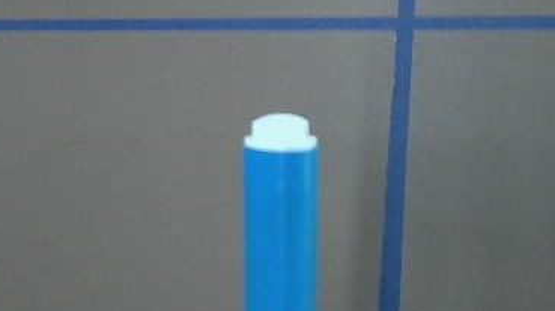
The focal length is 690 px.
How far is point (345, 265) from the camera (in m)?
0.360
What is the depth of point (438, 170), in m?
0.375
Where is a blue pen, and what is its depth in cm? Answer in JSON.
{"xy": [282, 157], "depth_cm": 13.6}
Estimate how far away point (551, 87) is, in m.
0.385
